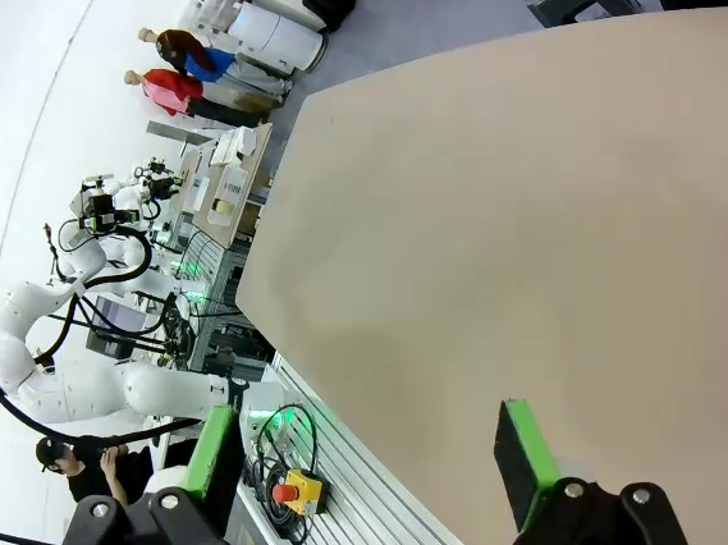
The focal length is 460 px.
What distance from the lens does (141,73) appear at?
467.4cm

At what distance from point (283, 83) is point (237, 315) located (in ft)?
11.513

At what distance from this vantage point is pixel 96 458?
2241mm

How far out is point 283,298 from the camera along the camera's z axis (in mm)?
957

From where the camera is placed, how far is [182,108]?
190.76 inches

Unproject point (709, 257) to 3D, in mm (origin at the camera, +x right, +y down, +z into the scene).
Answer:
(280, -14, 303)

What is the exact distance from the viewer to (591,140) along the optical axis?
16.94 inches

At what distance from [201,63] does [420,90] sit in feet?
14.565

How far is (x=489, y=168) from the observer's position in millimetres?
552

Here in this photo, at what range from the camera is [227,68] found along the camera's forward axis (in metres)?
4.480

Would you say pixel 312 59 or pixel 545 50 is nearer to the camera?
pixel 545 50

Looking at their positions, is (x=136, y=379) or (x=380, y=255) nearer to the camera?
(x=380, y=255)

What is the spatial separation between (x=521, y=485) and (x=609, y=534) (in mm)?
28

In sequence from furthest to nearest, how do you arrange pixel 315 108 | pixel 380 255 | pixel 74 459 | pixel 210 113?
pixel 210 113 > pixel 74 459 > pixel 315 108 > pixel 380 255

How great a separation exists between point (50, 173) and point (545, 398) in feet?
18.475

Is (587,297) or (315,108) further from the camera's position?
(315,108)

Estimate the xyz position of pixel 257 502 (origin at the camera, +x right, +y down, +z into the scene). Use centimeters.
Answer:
(-26.0, 56.4, 102.5)

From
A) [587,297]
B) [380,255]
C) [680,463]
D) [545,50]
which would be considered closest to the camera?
[680,463]

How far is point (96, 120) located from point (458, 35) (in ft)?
14.002

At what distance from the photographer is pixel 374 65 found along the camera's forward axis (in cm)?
316.4

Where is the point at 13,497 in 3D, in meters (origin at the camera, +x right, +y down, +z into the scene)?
(-2.589, 1.639, 2.424)

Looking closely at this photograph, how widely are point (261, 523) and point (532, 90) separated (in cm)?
100.8

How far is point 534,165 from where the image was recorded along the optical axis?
0.490m
